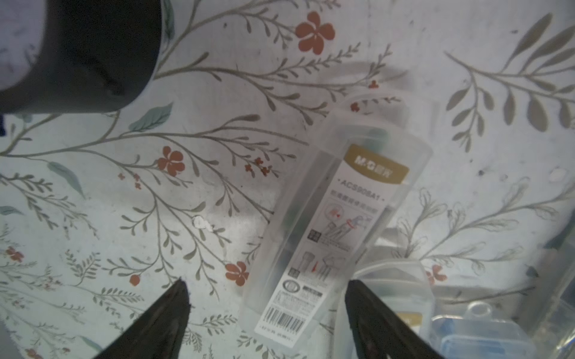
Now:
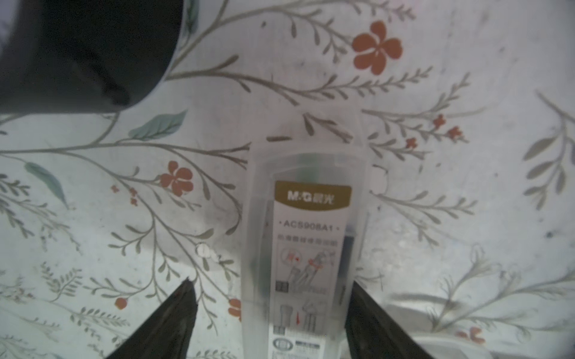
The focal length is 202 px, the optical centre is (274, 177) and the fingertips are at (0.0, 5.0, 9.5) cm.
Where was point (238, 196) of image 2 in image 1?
[222, 170]
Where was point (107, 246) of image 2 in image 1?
[119, 228]
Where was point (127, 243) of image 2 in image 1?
[135, 224]
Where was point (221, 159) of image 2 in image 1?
[204, 139]
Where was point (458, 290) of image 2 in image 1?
[415, 232]
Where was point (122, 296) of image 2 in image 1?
[135, 273]
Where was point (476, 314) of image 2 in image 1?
[434, 253]
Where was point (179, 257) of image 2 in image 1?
[179, 231]
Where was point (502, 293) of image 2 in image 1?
[453, 230]
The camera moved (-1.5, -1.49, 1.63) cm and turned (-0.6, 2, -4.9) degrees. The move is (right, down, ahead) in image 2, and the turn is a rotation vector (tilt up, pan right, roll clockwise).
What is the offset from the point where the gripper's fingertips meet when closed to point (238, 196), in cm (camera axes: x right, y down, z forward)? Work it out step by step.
In image 1: (222, 170)
Lens distortion: small
Without the rotation = (222, 170) rotated by (0.6, -2, 4.9) degrees = (215, 163)
Parallax in y = 163 - 196 = -33 px
Pixels from centre = 163 - 177 = -14 px
Depth = (focal length · move down - pixels from centre · move ahead) / parallax = (202 · (-1.49) - (-14) · 1.63) / (-33) = (-300.98 - (-22.82)) / (-33) = -278.16 / (-33) = 8.4 cm
Right of the camera = (x - centre x) · depth / focal length = (238 - 274) · 8.4 / 202 = -1.5 cm
Down from the camera = (y - centre y) · depth / focal length = (196 - 177) · 8.4 / 202 = 0.8 cm
From the fingertips = (right, down, depth) - fingertips = (-1.5, 0.8, 8.4) - (0.0, 5.0, 9.5) = (-1.5, -4.2, -1.1) cm
Between the fingers? no
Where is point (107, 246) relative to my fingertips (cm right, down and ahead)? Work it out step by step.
In image 1: (119, 228)
Lens distortion: small
Without the rotation = (119, 228) rotated by (0.6, -2, 4.9) degrees = (104, 213)
Parallax in y = 213 - 246 = -33 px
Pixels from centre = 213 - 177 = 36 px
Depth = (focal length · move down - pixels from centre · move ahead) / parallax = (202 · (-1.49) - 36 · 1.63) / (-33) = (-300.98 - 58.68) / (-33) = -359.66 / (-33) = 10.9 cm
Right of the camera ≈ -9.0 cm
Down from the camera ≈ 3.5 cm
From the fingertips = (right, down, depth) - fingertips = (-9.0, 3.5, 10.9) - (0.0, 5.0, 9.5) = (-9.0, -1.5, 1.4) cm
Between the fingers? no
